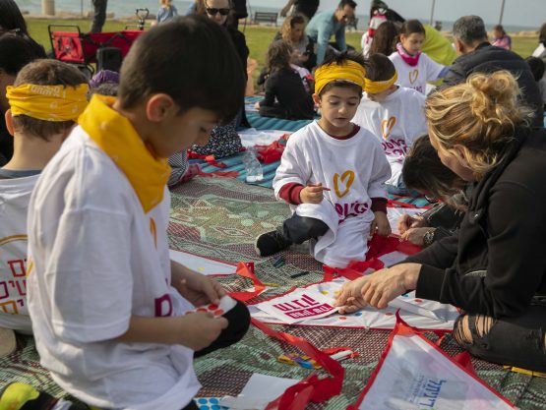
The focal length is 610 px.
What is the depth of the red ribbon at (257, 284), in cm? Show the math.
Opposite edges: (248, 262), (248, 302)
Real span ≈ 19.5 cm
Apparent span = 302 − 262 = 40 px
Depth = focal length × real span / apparent span = 610 × 19.5 / 40 = 297.4 cm
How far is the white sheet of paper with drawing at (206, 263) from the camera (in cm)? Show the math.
Opposite edges: (169, 256), (235, 273)
Real span ≈ 35.5 cm
Apparent span = √((235 − 169)² + (273 − 256)²) = 68 px
Depth = focal length × real span / apparent span = 610 × 35.5 / 68 = 318.5 cm
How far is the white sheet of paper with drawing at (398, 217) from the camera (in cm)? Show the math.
Opposite edges: (387, 210), (426, 210)
Real span ≈ 26.9 cm
Apparent span = 426 − 387 = 39 px
Depth = focal length × real span / apparent span = 610 × 26.9 / 39 = 420.7 cm
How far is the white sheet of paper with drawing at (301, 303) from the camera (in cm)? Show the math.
Opposite edges: (264, 312), (332, 298)
Real span ≈ 31.3 cm
Apparent span = √((332 − 264)² + (312 − 298)²) = 69 px
Depth = focal length × real span / apparent span = 610 × 31.3 / 69 = 276.7 cm
